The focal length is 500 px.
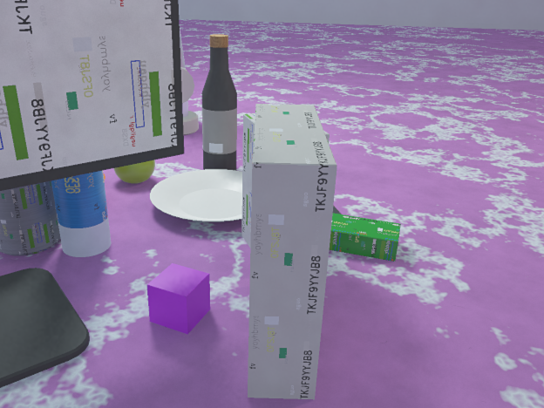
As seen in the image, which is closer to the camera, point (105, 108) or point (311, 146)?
point (311, 146)

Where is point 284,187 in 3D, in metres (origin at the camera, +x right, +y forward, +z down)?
(0.008, 0.338, -0.011)

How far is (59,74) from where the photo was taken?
0.431 m

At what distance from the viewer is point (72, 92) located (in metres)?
0.444

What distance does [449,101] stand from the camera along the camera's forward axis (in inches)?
57.37

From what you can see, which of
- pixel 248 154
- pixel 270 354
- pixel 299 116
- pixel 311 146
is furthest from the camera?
pixel 248 154

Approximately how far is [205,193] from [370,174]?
307mm

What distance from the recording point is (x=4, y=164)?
0.429 m

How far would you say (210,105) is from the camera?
823mm

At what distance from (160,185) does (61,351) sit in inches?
14.50

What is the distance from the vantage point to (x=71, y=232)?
23.45 inches

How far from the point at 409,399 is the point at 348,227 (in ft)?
0.849

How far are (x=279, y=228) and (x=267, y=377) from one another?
5.43 inches

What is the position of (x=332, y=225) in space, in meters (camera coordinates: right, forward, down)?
(0.078, 0.651, 0.028)

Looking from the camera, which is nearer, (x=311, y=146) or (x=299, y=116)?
(x=311, y=146)

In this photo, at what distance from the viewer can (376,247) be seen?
0.629 m

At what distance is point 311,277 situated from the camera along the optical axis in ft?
1.210
